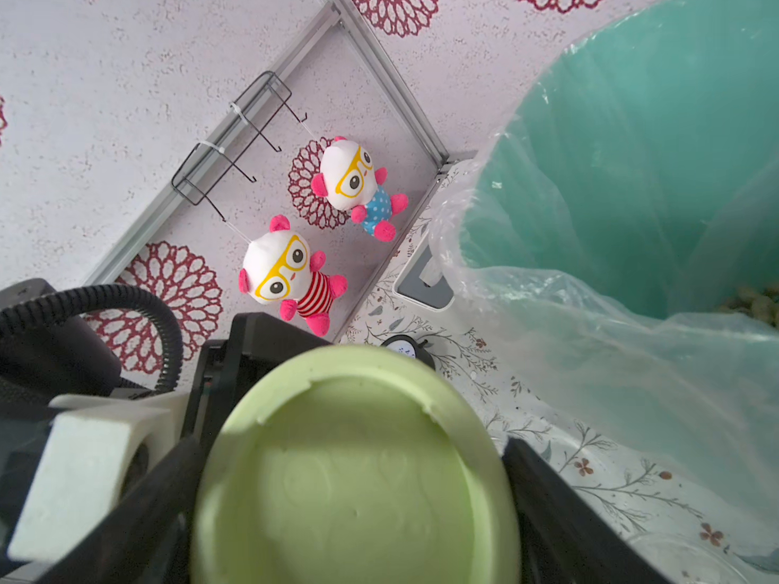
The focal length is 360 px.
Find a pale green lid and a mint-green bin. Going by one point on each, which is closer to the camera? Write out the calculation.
Pale green lid: at (354, 483), depth ≈ 8.5 cm
Mint-green bin: at (669, 178), depth ≈ 27.4 cm
Depths: 8.5 < 27.4
Closer: pale green lid
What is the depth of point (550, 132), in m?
0.258
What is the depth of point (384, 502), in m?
0.084
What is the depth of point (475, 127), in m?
0.722
